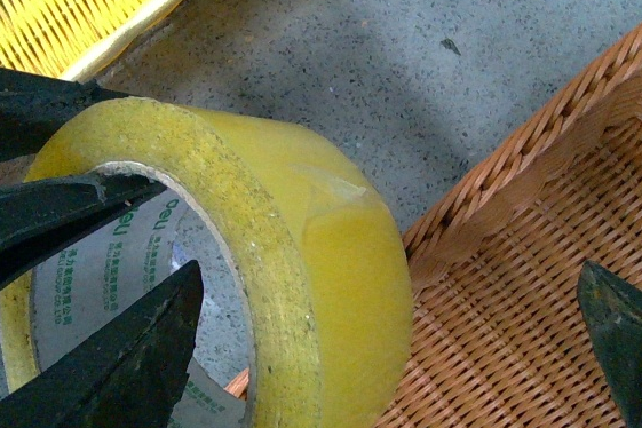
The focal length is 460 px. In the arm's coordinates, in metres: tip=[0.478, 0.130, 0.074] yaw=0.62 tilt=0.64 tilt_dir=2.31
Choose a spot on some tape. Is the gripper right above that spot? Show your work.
Tape: at (306, 235)
Spot straight below the gripper: (379, 268)
Gap right in the image ≈ -0.014 m
Gap up in the image ≈ 0.009 m
Image right, in the arm's axes = (cos(yaw), sin(yaw)) = (cos(0.62), sin(0.62)) = (0.814, 0.581)
Image up, in the arm's axes = (-sin(yaw), cos(yaw)) = (-0.581, 0.814)
Move = gap right * image right + gap up * image up = -0.014 * (0.814, 0.581) + 0.009 * (-0.581, 0.814) = (-0.017, -0.001) m
New position = tip + move = (0.478, 0.130) + (-0.017, -0.001) = (0.461, 0.129) m
Length of the move = sqrt((-0.017)^2 + (-0.001)^2) = 0.017 m
Lined up (within 0.02 m)? 0.017 < 0.02, so yes
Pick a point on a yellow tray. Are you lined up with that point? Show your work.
Yellow tray: at (57, 17)
Spot straight below the gripper: (379, 268)
Gap right in the image ≈ -0.200 m
Gap up in the image ≈ 0.134 m
Image right, in the arm's axes = (cos(yaw), sin(yaw)) = (cos(0.62), sin(0.62)) = (0.814, 0.581)
Image up, in the arm's axes = (-sin(yaw), cos(yaw)) = (-0.581, 0.814)
Move = gap right * image right + gap up * image up = -0.200 * (0.814, 0.581) + 0.134 * (-0.581, 0.814) = (-0.241, -0.007) m
New position = tip + move = (0.478, 0.130) + (-0.241, -0.007) = (0.237, 0.123) m
Length of the move = sqrt((-0.241)^2 + (-0.007)^2) = 0.241 m
Lined up (within 0.02 m)? 0.241 >= 0.02, so no
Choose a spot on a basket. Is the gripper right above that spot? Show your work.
Basket: at (601, 180)
Spot straight below the gripper: (379, 268)
Gap right in the image ≈ 0.115 m
Gap up in the image ≈ 0.036 m
Image right, in the arm's axes = (cos(yaw), sin(yaw)) = (cos(0.62), sin(0.62)) = (0.814, 0.581)
Image up, in the arm's axes = (-sin(yaw), cos(yaw)) = (-0.581, 0.814)
Move = gap right * image right + gap up * image up = 0.115 * (0.814, 0.581) + 0.036 * (-0.581, 0.814) = (0.073, 0.096) m
New position = tip + move = (0.478, 0.130) + (0.073, 0.096) = (0.551, 0.226) m
Length of the move = sqrt(0.073^2 + 0.096^2) = 0.121 m
Lined up (within 0.02 m)? 0.121 >= 0.02, so no
